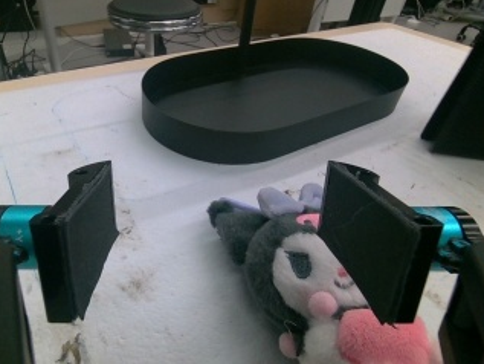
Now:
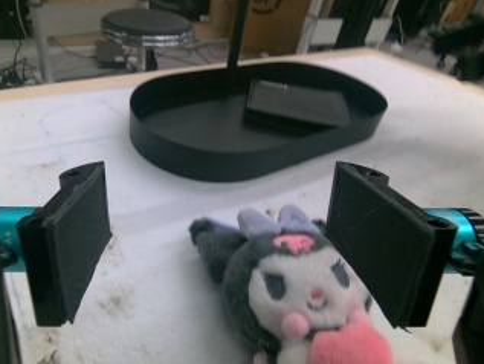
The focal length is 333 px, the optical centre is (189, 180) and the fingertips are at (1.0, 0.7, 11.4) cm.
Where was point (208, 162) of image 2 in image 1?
[225, 143]
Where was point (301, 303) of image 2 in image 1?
[328, 281]
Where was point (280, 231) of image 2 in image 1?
[302, 210]
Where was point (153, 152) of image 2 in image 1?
[167, 135]
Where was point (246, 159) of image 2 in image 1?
[264, 139]
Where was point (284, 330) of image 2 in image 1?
[311, 309]
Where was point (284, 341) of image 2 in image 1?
[312, 320]
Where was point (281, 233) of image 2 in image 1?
[304, 211]
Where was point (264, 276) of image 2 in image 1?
[289, 254]
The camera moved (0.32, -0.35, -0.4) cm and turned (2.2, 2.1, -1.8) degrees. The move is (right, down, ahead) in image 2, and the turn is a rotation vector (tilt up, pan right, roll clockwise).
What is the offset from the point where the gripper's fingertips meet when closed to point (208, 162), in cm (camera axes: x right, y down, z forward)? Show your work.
In image 1: (225, 143)
Lens distortion: small
With the camera's turn undone = (225, 143) rotated by (-2.2, -2.1, 1.8) degrees = (214, 157)
Shift in x = 214 − 208 = 6 px, too small to triangulate
Depth ≈ 25.3 cm
Right of the camera = (x − centre x) × depth / focal length = (208 − 189) × 25.3 / 333 = 1.4 cm
Down from the camera = (y − centre y) × depth / focal length = (162 − 180) × 25.3 / 333 = -1.4 cm
Offset = (right, down, depth) − fingertips = (1.4, -1.4, 25.3) − (1.0, 0.7, 11.4) = (0.4, -2.1, 13.9) cm
If I closed now, would that point be between the fingertips? no
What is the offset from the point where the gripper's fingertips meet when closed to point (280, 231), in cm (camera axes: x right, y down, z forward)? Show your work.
In image 1: (302, 210)
Lens distortion: small
With the camera's turn undone = (302, 210) rotated by (-2.2, -2.1, 1.8) degrees = (288, 226)
Shift in x = 288 − 280 = 8 px, too small to triangulate
Depth ≈ 16.9 cm
Right of the camera = (x − centre x) × depth / focal length = (280 − 189) × 16.9 / 333 = 4.6 cm
Down from the camera = (y − centre y) × depth / focal length = (231 − 180) × 16.9 / 333 = 2.6 cm
Offset = (right, down, depth) − fingertips = (4.6, 2.6, 16.9) − (1.0, 0.7, 11.4) = (3.6, 1.9, 5.5) cm
If I closed now, would that point be between the fingertips? no
